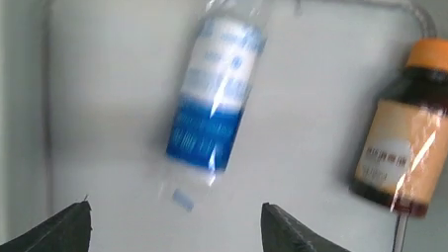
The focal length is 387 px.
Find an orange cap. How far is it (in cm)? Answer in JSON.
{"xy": [437, 56], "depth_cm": 21.3}
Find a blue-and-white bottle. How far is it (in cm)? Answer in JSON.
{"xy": [215, 94], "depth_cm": 18.7}
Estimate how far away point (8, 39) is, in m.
0.133
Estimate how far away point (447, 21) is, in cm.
22.3
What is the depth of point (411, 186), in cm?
21.2
